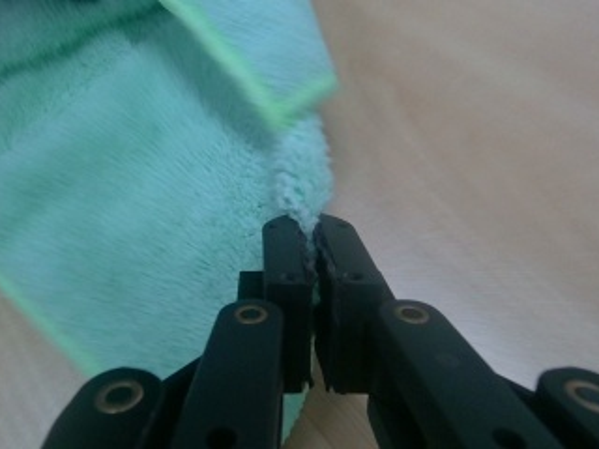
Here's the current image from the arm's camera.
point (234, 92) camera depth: 13 cm
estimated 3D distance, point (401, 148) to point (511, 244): 4 cm
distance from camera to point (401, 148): 14 cm
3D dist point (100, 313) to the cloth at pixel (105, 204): 4 cm
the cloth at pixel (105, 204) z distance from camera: 13 cm
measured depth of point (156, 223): 12 cm
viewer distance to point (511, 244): 12 cm
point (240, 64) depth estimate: 11 cm
